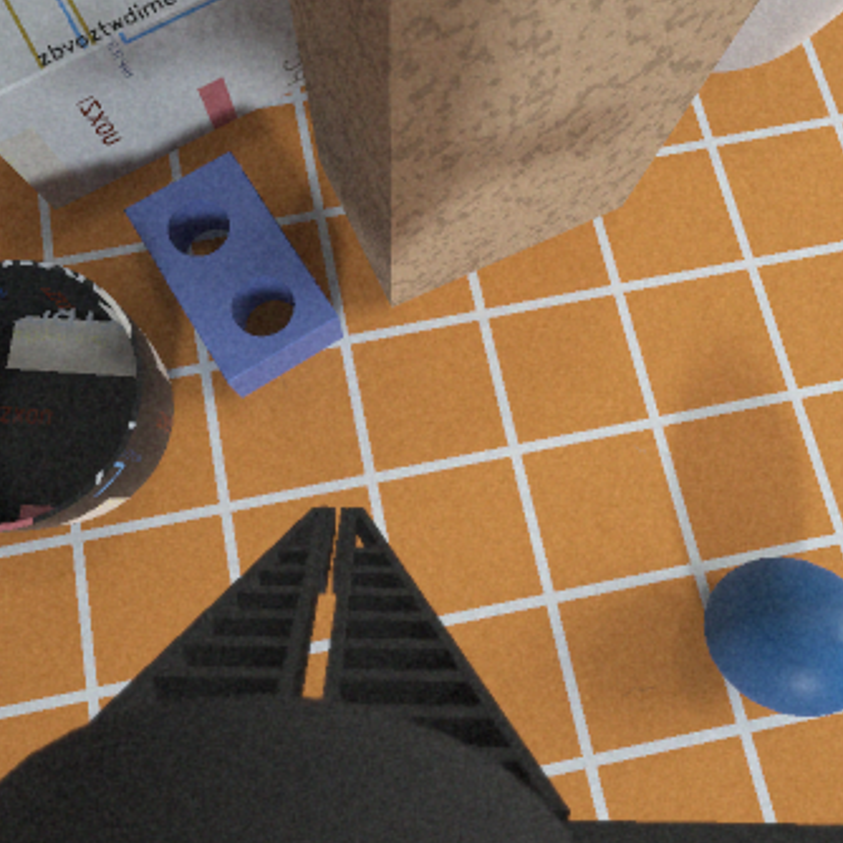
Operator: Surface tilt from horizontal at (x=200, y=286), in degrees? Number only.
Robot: 0
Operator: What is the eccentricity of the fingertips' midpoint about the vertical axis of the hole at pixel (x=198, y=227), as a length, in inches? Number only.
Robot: 4
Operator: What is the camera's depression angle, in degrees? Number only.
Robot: 78
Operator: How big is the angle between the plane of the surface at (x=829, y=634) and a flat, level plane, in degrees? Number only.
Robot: 8
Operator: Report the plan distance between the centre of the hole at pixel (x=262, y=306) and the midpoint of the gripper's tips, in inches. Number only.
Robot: 3
